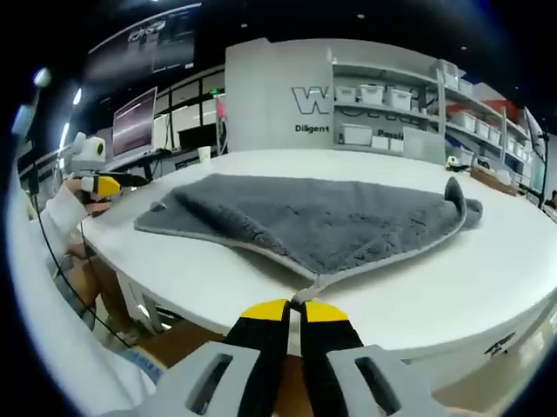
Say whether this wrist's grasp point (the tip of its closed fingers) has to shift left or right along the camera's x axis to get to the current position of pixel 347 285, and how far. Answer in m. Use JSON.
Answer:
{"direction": "right", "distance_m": 0.042}

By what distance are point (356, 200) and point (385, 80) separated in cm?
286.2

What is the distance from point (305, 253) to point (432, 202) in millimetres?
311

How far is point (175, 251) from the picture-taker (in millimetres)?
199

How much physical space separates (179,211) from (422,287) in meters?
0.376

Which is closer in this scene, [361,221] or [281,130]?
[361,221]

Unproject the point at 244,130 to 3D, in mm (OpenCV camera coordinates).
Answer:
(-716, -1410, 2742)

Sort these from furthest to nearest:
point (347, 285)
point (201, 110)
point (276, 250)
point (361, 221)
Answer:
1. point (201, 110)
2. point (361, 221)
3. point (276, 250)
4. point (347, 285)

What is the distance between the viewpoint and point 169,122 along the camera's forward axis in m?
3.457

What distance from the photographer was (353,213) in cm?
26.0

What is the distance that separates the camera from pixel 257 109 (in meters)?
2.559

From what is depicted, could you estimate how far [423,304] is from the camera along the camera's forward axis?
116 mm

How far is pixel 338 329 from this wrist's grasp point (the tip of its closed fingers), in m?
0.056

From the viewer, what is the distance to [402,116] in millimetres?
2135

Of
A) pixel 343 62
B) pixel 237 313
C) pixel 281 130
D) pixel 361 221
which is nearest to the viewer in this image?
pixel 237 313

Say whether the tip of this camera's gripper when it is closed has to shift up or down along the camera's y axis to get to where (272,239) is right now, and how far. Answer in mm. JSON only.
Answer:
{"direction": "up", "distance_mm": 31}

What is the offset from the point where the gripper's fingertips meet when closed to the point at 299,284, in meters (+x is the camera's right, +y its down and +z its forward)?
(-0.001, 0.006, 0.030)

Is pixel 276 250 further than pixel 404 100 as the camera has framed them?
No

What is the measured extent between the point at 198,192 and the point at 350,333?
1.333ft

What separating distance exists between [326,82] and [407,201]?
9.131ft

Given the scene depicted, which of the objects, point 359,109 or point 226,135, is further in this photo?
point 226,135

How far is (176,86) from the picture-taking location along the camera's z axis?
116.77 inches

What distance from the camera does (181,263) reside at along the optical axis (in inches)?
7.10

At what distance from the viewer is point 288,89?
2.360 m

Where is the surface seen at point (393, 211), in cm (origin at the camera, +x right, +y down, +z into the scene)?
(16.9, -0.7, 26.1)

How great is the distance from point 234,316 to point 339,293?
0.090 metres

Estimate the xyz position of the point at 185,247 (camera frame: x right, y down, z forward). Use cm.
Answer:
(-13.2, 4.0, 20.9)
